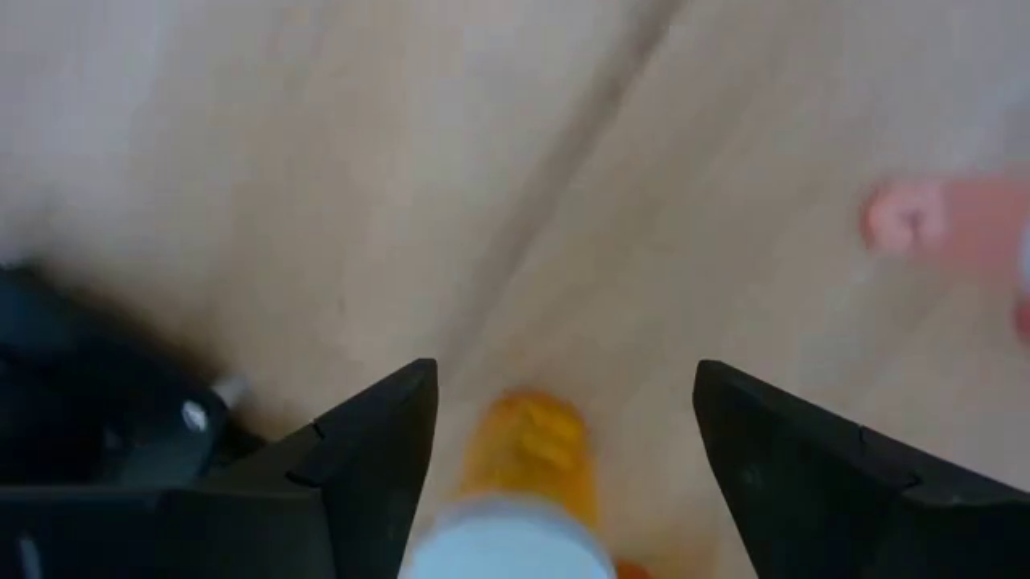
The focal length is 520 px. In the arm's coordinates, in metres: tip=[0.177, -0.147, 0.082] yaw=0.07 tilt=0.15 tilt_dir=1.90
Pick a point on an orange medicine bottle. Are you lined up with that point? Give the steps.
Orange medicine bottle: pixel (523, 447)
Spot straight below the gripper: (560, 324)
Offset right in the picture ≈ -0.010 m
Offset up in the picture ≈ -0.027 m
Picture right, in the arm's axes = (cos(yaw), sin(yaw)) = (cos(0.07), sin(0.07)) = (0.998, 0.070)
Picture up, in the arm's axes = (-sin(yaw), cos(yaw)) = (-0.070, 0.998)
Move = offset right × picture right + offset up × picture up = -0.010 × (0.998, 0.070) + (-0.027) × (-0.070, 0.998) = (-0.008, -0.028) m
Target = tip + move = (0.177, -0.147) + (-0.008, -0.028) = (0.169, -0.175) m
Length of the move = √((-0.008)² + (-0.028)²) = 0.029 m
Lined up (within 0.02 m)? 0.029 ≥ 0.02, so no
